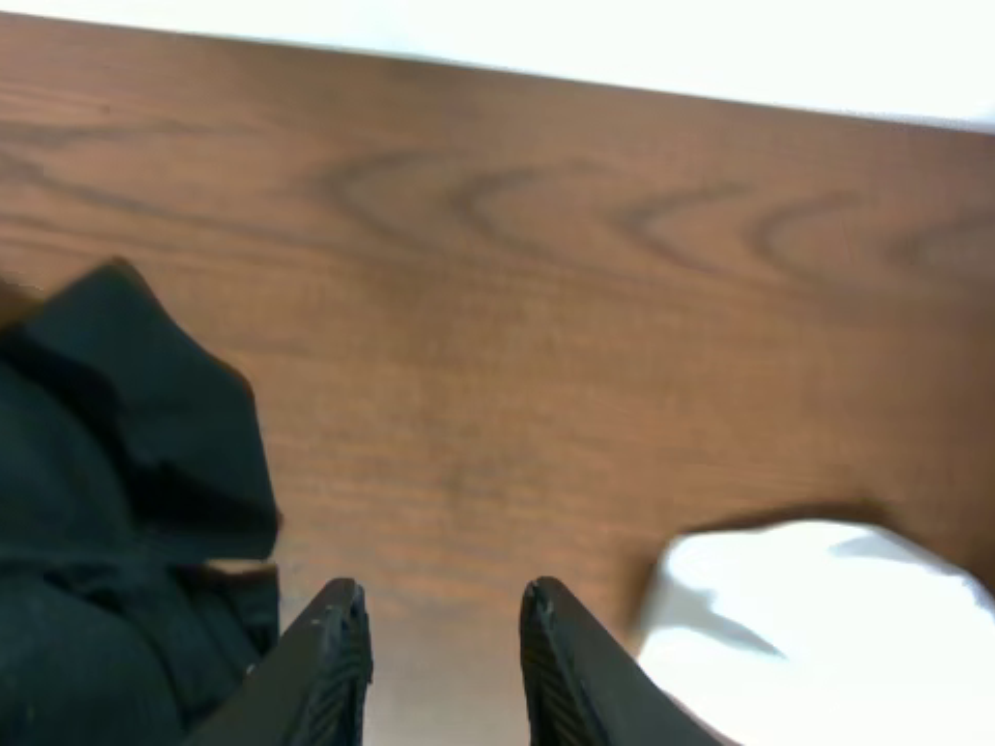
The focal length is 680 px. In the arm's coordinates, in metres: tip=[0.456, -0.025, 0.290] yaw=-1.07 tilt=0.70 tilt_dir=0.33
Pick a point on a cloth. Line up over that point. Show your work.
Cloth: at (830, 641)
Going straight down, the gripper lands at: (372, 552)
Offset right in the picture ≈ 0.265 m
Offset up in the picture ≈ -0.051 m
Picture right, in the arm's axes = (cos(yaw), sin(yaw)) = (cos(-1.07), sin(-1.07)) = (0.480, -0.877)
Picture up, in the arm's axes = (-sin(yaw), cos(yaw)) = (0.877, 0.480)
Move = offset right × picture right + offset up × picture up = 0.265 × (0.480, -0.877) + (-0.051) × (0.877, 0.480) = (0.082, -0.257) m
Target = tip + move = (0.456, -0.025) + (0.082, -0.257) = (0.538, -0.282) m
Length of the move = √(0.082² + (-0.257)²) = 0.270 m
Lined up already (within 0.02 m)? 0.270 ≥ 0.02, so no
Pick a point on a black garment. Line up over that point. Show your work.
Black garment: at (23, 475)
Going straight down, the gripper lands at: (372, 552)
Offset right in the picture ≈ -0.167 m
Offset up in the picture ≈ 0.036 m
Picture right, in the arm's axes = (cos(yaw), sin(yaw)) = (cos(-1.07), sin(-1.07)) = (0.480, -0.877)
Picture up, in the arm's axes = (-sin(yaw), cos(yaw)) = (0.877, 0.480)
Move = offset right × picture right + offset up × picture up = -0.167 × (0.480, -0.877) + 0.036 × (0.877, 0.480) = (-0.049, 0.164) m
Target = tip + move = (0.456, -0.025) + (-0.049, 0.164) = (0.407, 0.139) m
Length of the move = √((-0.049)² + 0.164²) = 0.171 m
Lined up already (within 0.02 m)? 0.171 ≥ 0.02, so no
